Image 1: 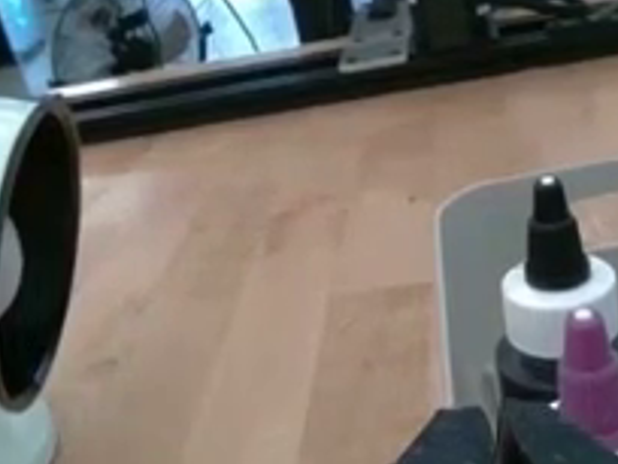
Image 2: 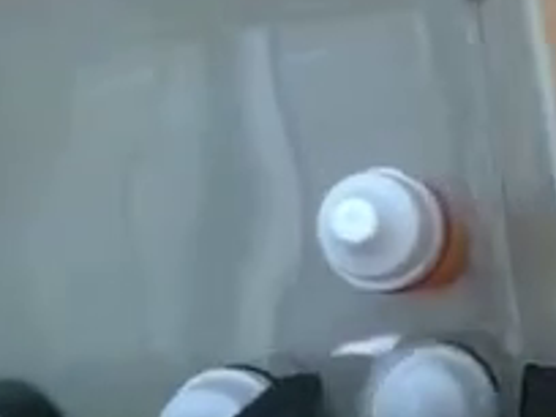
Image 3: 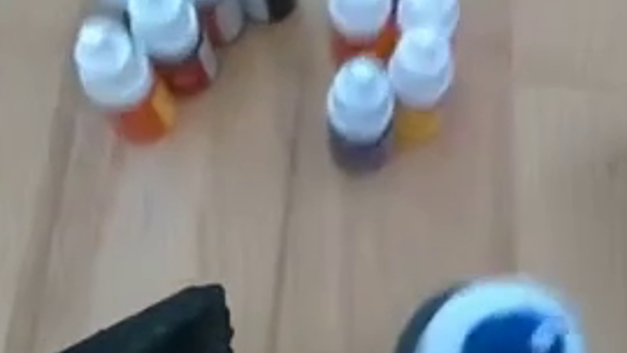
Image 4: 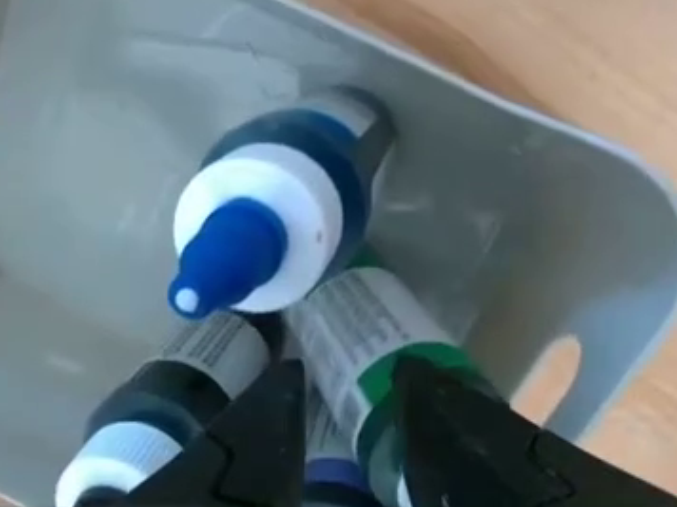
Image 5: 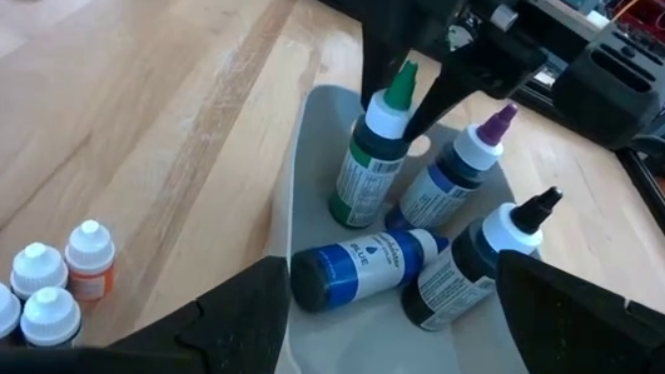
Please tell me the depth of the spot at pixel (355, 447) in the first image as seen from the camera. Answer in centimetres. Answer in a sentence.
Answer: The camera is 35.2 centimeters from the spot at pixel (355, 447) in the first image.
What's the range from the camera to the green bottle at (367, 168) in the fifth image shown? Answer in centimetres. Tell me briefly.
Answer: Roughly 23.3 centimeters from the viewpoint.
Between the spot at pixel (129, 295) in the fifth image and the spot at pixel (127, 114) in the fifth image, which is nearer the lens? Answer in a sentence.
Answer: The spot at pixel (129, 295) in the fifth image is closest.
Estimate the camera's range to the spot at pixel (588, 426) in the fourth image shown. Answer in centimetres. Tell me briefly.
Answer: 12.1 centimeters or so.
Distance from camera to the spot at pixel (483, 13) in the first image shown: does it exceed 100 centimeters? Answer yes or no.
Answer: no
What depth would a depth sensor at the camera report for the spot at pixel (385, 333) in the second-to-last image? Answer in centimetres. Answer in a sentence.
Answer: That's 12.8 centimeters.
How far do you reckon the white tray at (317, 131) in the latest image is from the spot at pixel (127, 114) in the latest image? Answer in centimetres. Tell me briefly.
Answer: Roughly 12.7 centimeters.
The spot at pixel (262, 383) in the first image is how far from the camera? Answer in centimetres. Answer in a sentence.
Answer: The camera is 40.5 centimeters from the spot at pixel (262, 383) in the first image.
